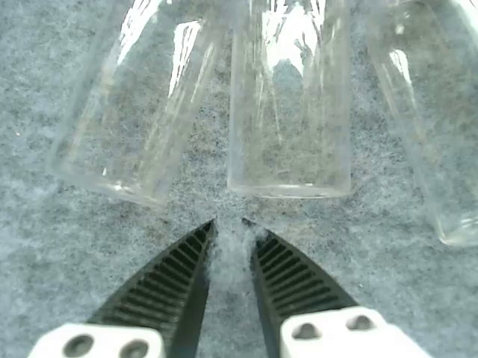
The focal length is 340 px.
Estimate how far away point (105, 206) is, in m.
0.14
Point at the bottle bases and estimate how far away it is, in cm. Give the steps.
Location: (287, 180)
Endpoints: (231, 99), (349, 99)
Span in the image = 349 - 231 = 118 px
True span ≈ 4.8 cm
Distance from the camera = focal length * true span / span in the image = 340 * 4.8 / 118 = 13.8 cm
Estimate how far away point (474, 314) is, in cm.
12.7
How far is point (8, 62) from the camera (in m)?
0.14
